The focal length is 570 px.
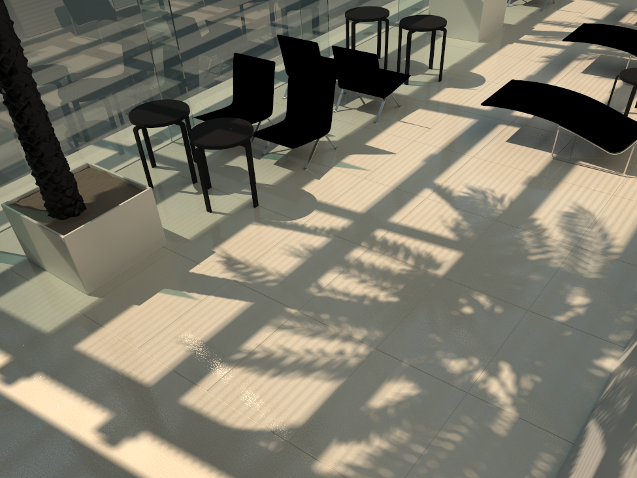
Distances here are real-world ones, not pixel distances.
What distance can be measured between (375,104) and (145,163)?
351cm

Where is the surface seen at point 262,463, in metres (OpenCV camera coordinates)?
(-0.39, 1.53, 3.71)

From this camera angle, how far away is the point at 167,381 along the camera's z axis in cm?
439

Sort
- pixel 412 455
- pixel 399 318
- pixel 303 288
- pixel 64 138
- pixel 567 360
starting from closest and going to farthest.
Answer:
pixel 412 455 < pixel 567 360 < pixel 399 318 < pixel 303 288 < pixel 64 138

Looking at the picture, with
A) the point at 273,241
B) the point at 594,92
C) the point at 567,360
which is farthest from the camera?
the point at 594,92

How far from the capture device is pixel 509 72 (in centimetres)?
935

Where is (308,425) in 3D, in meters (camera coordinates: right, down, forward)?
(-0.08, 1.34, 3.97)

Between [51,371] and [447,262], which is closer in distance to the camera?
[51,371]

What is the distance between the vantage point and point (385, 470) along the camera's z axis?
3.63 metres

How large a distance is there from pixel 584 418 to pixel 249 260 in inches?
129

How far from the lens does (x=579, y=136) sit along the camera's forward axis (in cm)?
676

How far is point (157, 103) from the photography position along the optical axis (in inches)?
273

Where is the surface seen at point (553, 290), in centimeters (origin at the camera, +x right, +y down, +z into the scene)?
(209, 46, 509)

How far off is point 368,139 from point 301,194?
155cm

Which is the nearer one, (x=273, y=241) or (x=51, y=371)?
(x=51, y=371)

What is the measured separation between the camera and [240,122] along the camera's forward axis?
6406mm

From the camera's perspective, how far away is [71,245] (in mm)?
5041

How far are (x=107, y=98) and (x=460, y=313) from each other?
15.6 feet

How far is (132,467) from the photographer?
3.73 metres

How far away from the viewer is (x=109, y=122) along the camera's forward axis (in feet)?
23.2

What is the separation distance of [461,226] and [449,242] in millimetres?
314

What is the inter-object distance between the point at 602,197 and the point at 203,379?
15.3ft

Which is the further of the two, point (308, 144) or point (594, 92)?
point (594, 92)
